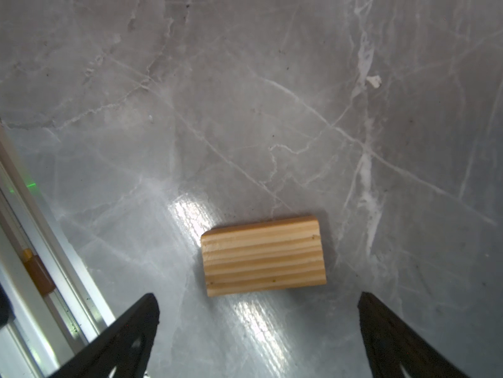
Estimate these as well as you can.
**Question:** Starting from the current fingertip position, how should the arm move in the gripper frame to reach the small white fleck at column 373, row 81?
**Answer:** 6.3cm right, 8.2cm up and 6.1cm forward to reach the small white fleck at column 373, row 81.

